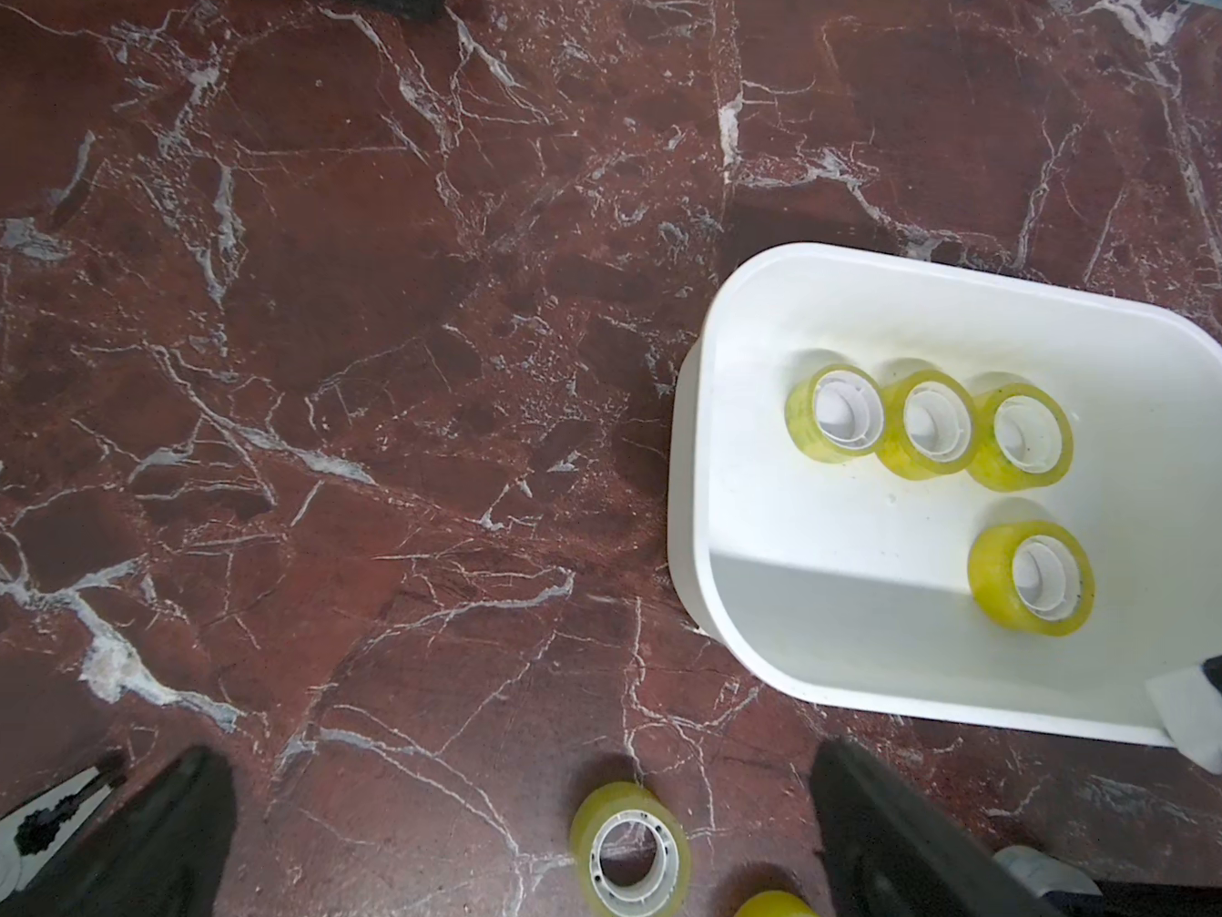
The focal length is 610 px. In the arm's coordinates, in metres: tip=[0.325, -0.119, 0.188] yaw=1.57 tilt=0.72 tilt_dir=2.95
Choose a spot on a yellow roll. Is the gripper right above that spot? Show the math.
Yellow roll: pixel (1023, 457)
Spot straight below the gripper: (455, 650)
Error right in the image ≈ 0.269 m
Error up in the image ≈ 0.080 m
Image right, in the arm's axes = (cos(yaw), sin(yaw)) = (cos(1.57), sin(1.57)) = (0.001, 1.000)
Image up, in the arm's axes = (-sin(yaw), cos(yaw)) = (-1.000, 0.001)
Move = error right · image right + error up · image up = 0.269 · (0.001, 1.000) + 0.080 · (-1.000, 0.001) = (-0.080, 0.269) m
Goal = tip + move = (0.325, -0.119) + (-0.080, 0.269) = (0.245, 0.150) m
Distance to move = √((-0.080)² + 0.269²) = 0.281 m
Lined up (within 0.02 m)? 0.281 ≥ 0.02, so no
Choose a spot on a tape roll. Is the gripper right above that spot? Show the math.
Tape roll: pixel (634, 909)
Spot straight below the gripper: (455, 650)
Error right in the image ≈ 0.070 m
Error up in the image ≈ -0.090 m
Image right, in the arm's axes = (cos(yaw), sin(yaw)) = (cos(1.57), sin(1.57)) = (0.001, 1.000)
Image up, in the arm's axes = (-sin(yaw), cos(yaw)) = (-1.000, 0.001)
Move = error right · image right + error up · image up = 0.070 · (0.001, 1.000) + (-0.090) · (-1.000, 0.001) = (0.090, 0.070) m
Goal = tip + move = (0.325, -0.119) + (0.090, 0.070) = (0.415, -0.049) m
Distance to move = √(0.090² + 0.070²) = 0.114 m
Lined up (within 0.02 m)? 0.114 ≥ 0.02, so no
